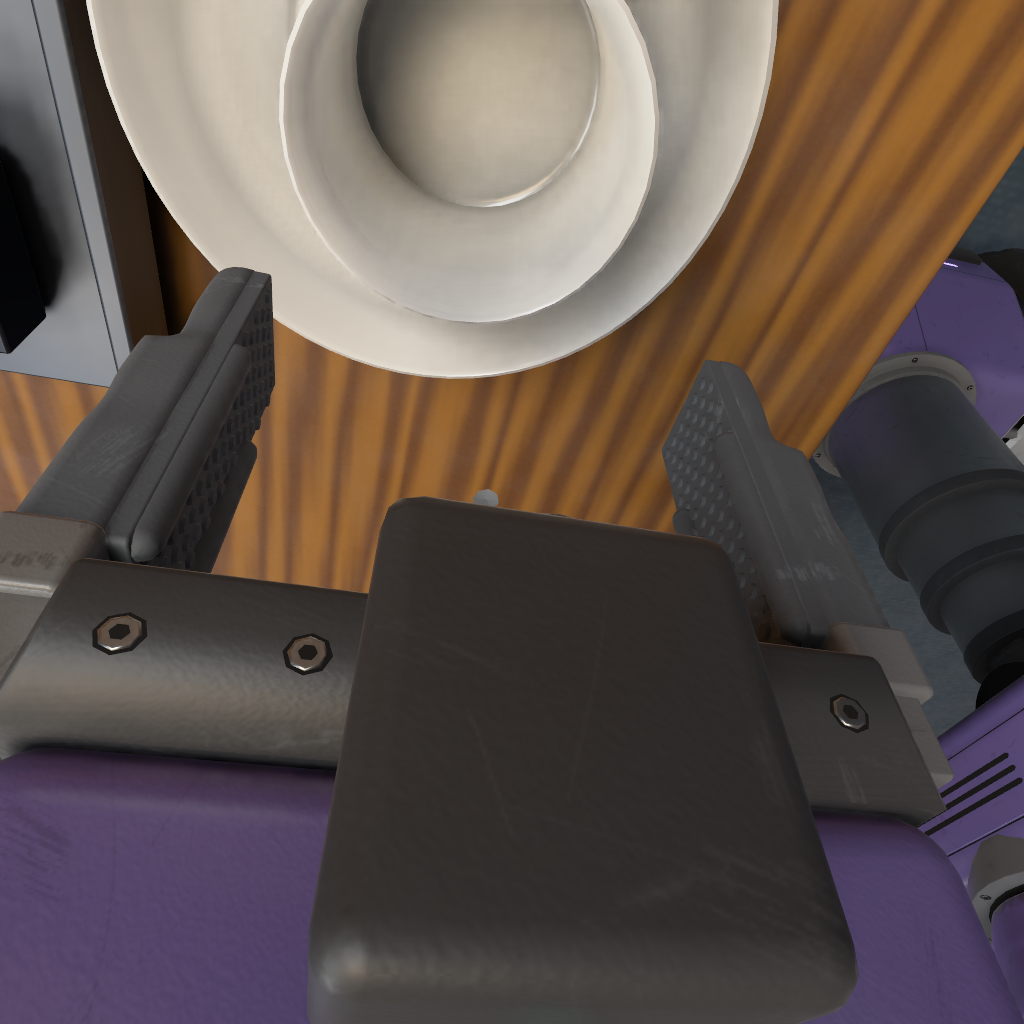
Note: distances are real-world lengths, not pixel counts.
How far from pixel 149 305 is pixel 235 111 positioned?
0.322 feet

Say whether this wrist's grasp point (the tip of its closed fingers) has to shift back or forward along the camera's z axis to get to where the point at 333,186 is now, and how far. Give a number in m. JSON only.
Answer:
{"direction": "forward", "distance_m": 0.059}

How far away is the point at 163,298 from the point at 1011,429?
1010 mm

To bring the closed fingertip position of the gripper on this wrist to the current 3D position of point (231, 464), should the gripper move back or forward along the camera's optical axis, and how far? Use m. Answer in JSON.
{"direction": "back", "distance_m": 0.027}

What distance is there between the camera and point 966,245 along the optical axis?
1074 mm

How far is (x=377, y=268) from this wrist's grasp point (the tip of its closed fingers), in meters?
0.092

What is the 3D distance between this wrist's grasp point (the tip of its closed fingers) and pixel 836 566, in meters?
0.085

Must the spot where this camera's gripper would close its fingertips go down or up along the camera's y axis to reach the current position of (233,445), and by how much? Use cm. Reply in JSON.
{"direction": "down", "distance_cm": 2.0}

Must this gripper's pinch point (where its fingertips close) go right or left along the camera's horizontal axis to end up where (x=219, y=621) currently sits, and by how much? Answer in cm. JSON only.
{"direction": "left", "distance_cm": 2.4}

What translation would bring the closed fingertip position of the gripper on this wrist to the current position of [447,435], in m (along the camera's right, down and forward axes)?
(-0.032, -0.012, 0.234)

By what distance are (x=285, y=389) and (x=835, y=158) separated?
0.286m

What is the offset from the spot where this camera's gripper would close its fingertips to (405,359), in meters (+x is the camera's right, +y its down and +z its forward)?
(-0.042, -0.035, 0.144)

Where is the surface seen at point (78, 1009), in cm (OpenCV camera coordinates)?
(-2.9, 3.3, 4.5)

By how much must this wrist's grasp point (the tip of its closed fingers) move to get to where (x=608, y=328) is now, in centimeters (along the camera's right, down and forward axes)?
(4.7, -4.5, 13.0)

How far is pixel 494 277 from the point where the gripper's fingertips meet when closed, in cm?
10.0

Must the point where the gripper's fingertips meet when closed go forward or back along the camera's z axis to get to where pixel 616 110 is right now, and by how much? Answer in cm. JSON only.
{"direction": "forward", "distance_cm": 6.5}

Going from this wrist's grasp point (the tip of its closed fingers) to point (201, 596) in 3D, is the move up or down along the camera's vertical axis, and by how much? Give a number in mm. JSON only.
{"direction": "down", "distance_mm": 41}

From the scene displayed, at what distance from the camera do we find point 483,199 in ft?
0.938

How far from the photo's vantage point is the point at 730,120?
23.7cm

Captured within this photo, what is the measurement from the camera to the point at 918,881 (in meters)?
0.064
